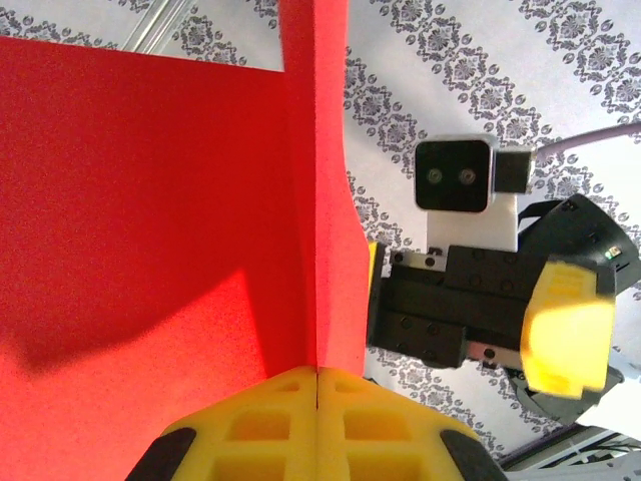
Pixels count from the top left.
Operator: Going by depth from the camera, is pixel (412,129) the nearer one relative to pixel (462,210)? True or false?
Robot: false
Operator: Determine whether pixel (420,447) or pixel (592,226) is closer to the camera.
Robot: pixel (420,447)
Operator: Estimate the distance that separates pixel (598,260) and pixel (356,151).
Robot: approximately 45.5 cm
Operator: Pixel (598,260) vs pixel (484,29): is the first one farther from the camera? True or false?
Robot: false
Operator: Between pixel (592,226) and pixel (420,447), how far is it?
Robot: approximately 25.1 cm
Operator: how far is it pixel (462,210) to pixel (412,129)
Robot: approximately 44.1 cm
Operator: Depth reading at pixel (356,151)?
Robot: approximately 65.7 cm
